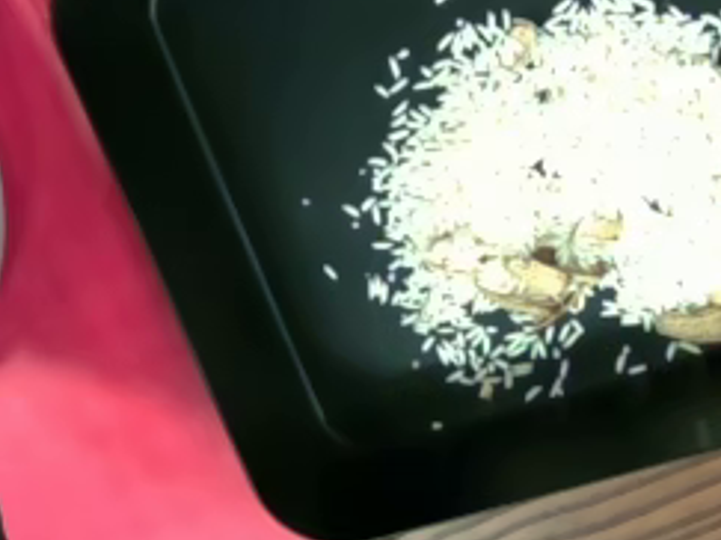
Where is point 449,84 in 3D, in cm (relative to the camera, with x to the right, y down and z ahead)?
(2.6, -5.4, 27.7)

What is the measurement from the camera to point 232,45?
290mm

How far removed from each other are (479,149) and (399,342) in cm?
6.8

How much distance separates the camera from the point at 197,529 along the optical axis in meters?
0.348

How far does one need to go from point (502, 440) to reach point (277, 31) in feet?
0.472

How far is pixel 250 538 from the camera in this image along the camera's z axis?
0.344 m

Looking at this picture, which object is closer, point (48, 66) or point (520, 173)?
point (520, 173)

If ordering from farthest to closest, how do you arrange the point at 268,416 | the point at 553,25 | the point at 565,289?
the point at 268,416
the point at 565,289
the point at 553,25

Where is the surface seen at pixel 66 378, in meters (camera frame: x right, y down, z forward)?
(-0.097, 0.035, 0.341)

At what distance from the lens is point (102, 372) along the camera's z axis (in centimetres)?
33.7

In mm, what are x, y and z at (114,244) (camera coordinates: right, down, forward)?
(-78, -9, 321)

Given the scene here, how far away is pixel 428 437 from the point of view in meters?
0.316

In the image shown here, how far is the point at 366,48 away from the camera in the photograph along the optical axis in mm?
281

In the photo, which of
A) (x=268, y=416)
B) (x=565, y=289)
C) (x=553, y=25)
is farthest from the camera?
(x=268, y=416)

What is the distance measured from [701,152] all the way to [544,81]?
0.049m

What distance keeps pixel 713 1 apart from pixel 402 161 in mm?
101

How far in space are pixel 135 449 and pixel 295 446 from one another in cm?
6.4

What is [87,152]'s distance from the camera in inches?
12.34

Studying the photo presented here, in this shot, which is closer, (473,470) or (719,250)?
(719,250)

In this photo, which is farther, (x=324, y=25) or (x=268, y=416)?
(x=268, y=416)

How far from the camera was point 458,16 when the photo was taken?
27.1 cm

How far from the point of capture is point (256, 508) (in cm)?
34.0

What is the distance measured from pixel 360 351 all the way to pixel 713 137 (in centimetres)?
12.8
